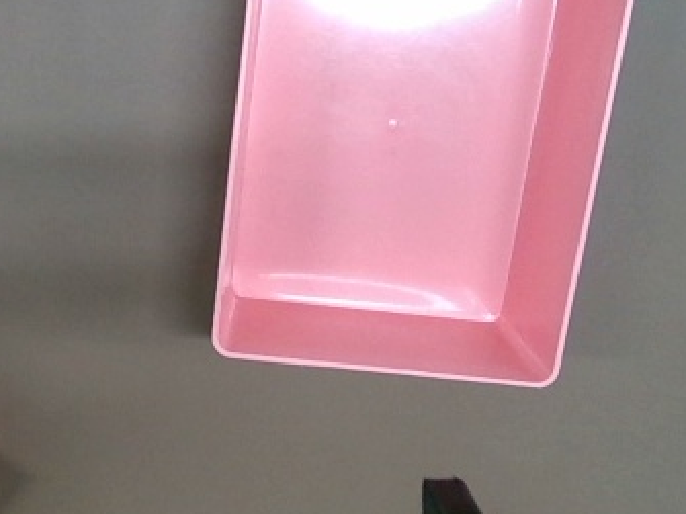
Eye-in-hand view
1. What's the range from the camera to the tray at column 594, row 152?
554 mm.
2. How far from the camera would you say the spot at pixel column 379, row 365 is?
Around 581 mm.
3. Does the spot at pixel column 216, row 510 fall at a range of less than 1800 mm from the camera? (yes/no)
Yes
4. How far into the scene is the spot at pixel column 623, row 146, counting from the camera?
646 mm.
